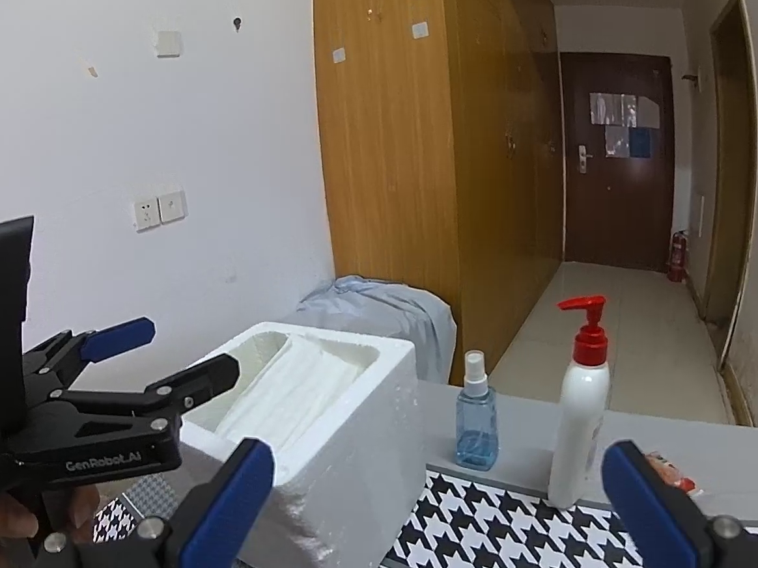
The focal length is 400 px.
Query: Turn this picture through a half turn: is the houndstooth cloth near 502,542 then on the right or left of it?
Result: left
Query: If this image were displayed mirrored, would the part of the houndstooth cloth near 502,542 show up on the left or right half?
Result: left
